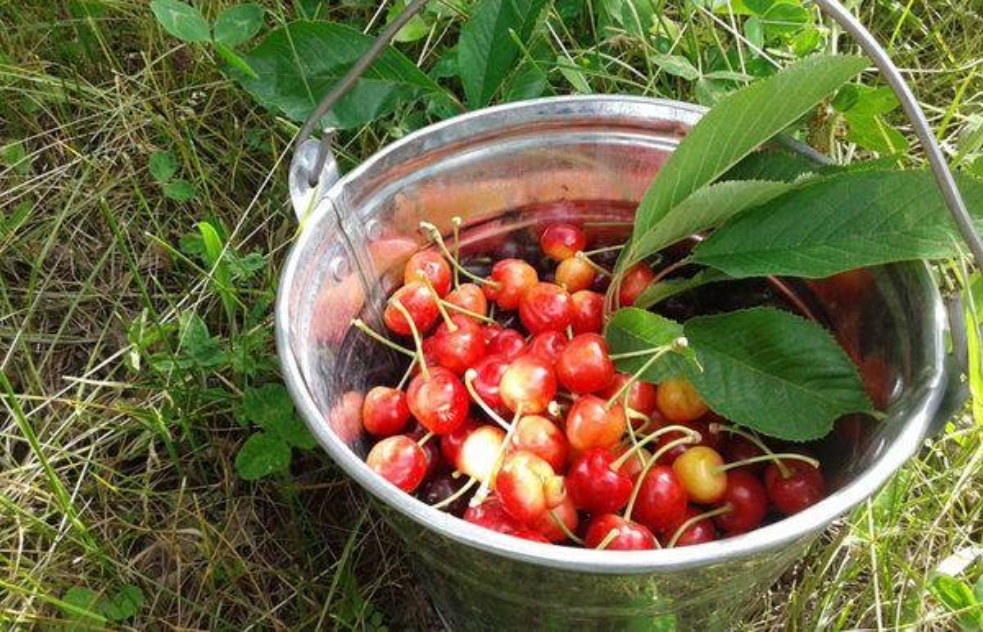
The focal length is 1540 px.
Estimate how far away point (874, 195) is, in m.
0.540
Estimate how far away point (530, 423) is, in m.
0.572
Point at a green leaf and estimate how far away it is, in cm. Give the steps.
Pixel: (741, 130)
Edge pixels: (633, 234), (854, 56)
Size in the image = √((854 - 633)² + (234 - 56)²) = 284 px
Real size ≈ 10.1 cm
Distance = focal length · real size / size in the image = 1540 · 10.1 / 284 = 54.8 cm
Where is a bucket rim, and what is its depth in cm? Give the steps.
Pixel: (610, 557)
Edge pixels: (276, 336), (905, 459)
Size in the image = √((905 - 276)² + (459 - 336)²) = 641 px
Real size ≈ 20.1 cm
Distance = focal length · real size / size in the image = 1540 · 20.1 / 641 = 48.3 cm
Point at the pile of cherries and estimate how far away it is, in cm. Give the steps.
Pixel: (559, 413)
Edge pixels: (356, 321), (795, 511)
Size in the image = √((795 - 356)² + (511 - 321)²) = 478 px
Real size ≈ 18.0 cm
Distance = focal length · real size / size in the image = 1540 · 18.0 / 478 = 58.0 cm
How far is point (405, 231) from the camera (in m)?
0.634
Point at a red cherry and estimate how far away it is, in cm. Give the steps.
Pixel: (528, 487)
Edge pixels: (508, 457), (544, 511)
Size in the image = √((544 - 508)² + (511 - 457)²) = 65 px
Real size ≈ 2.3 cm
Distance = focal length · real size / size in the image = 1540 · 2.3 / 65 = 54.5 cm
